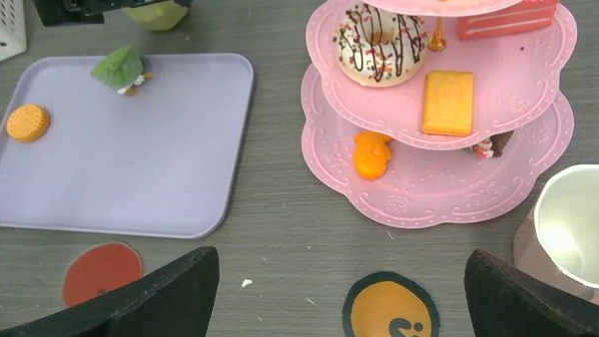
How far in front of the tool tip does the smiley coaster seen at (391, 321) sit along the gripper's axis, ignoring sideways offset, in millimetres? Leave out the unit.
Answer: 83
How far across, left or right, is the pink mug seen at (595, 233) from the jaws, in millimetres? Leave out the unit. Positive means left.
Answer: -201
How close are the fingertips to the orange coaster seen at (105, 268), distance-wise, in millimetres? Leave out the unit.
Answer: 380
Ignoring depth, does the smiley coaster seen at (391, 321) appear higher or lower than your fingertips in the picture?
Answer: Lower
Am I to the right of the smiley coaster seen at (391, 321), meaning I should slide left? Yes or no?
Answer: No
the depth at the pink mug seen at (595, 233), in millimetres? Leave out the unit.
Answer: 342
